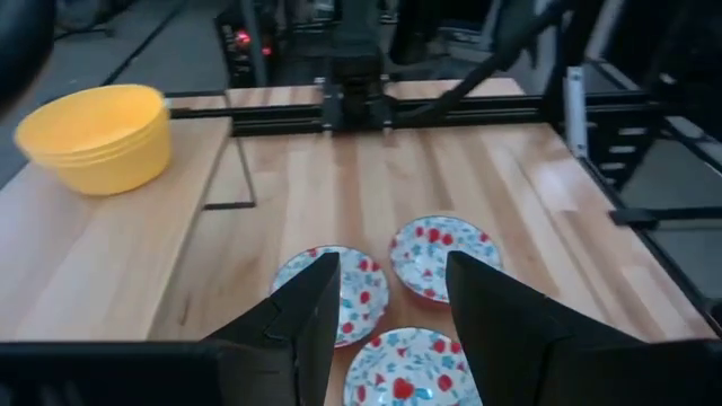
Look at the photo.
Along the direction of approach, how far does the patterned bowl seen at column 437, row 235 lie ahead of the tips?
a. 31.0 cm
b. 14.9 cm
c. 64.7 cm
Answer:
a
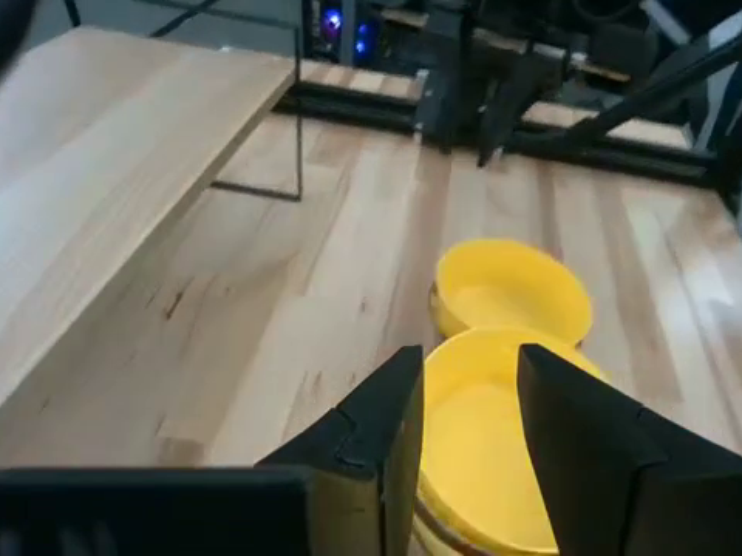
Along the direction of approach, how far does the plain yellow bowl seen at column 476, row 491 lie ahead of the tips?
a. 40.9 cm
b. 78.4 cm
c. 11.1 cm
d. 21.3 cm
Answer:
c
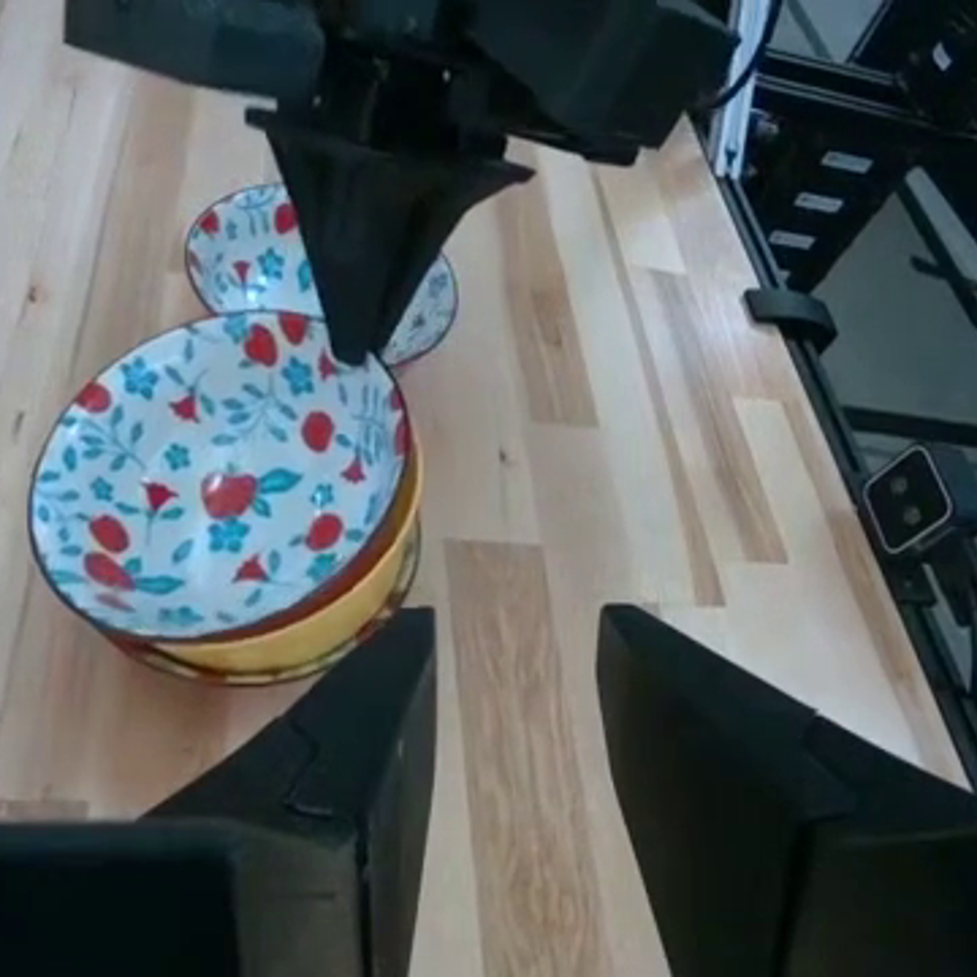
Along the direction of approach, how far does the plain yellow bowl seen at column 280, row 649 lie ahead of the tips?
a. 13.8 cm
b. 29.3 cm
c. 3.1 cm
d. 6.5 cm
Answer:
a
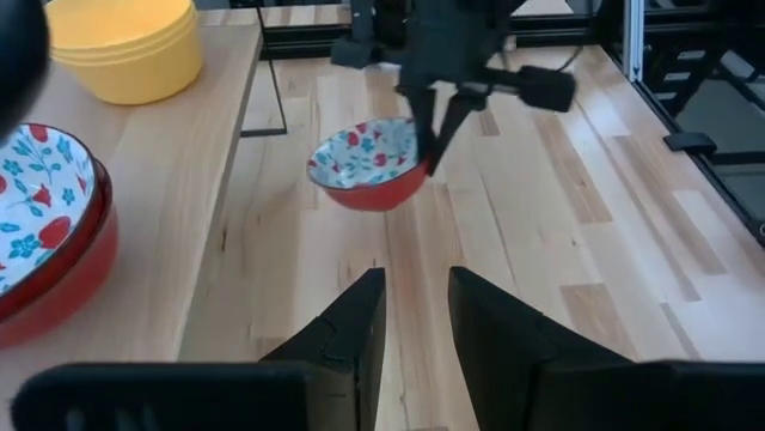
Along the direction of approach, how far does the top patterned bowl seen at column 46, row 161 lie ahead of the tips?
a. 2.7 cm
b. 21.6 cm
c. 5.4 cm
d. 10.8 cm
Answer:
d
